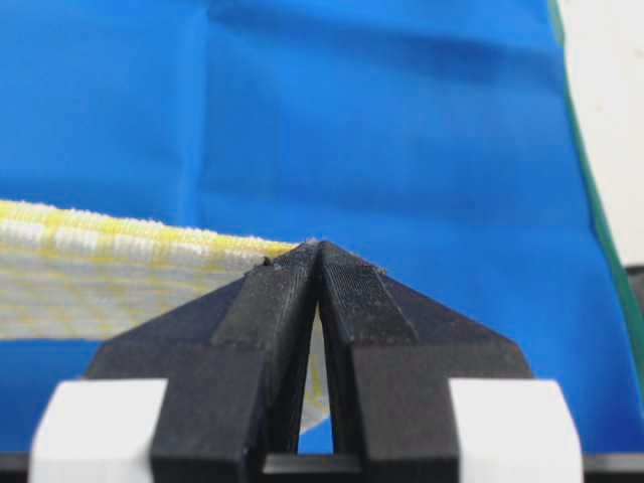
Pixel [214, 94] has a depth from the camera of 38.0 cm.
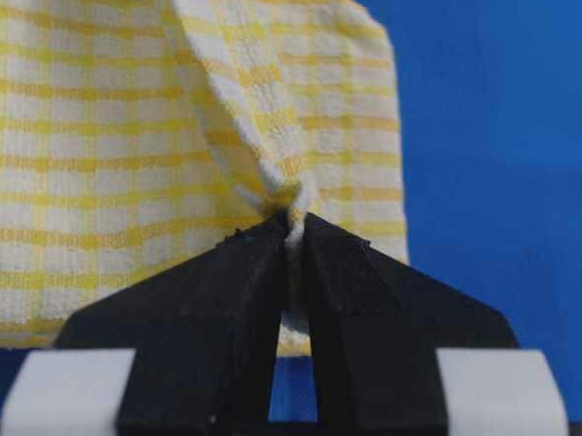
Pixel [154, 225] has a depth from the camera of 20.0 cm.
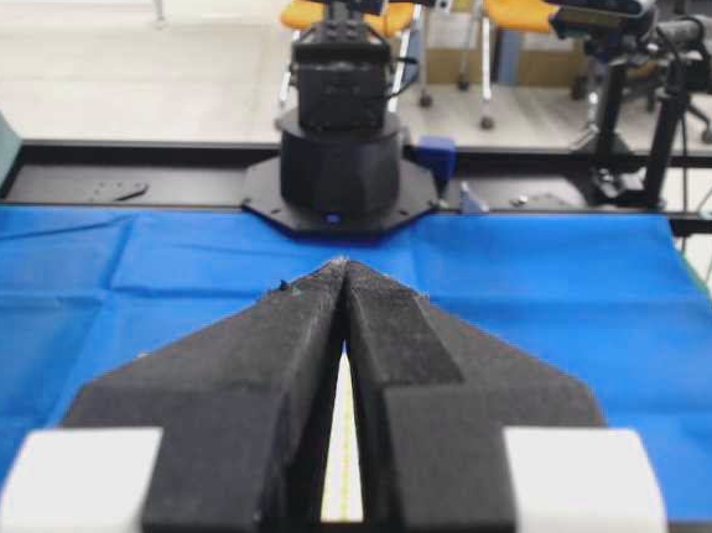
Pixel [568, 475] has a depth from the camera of 7.4 cm.
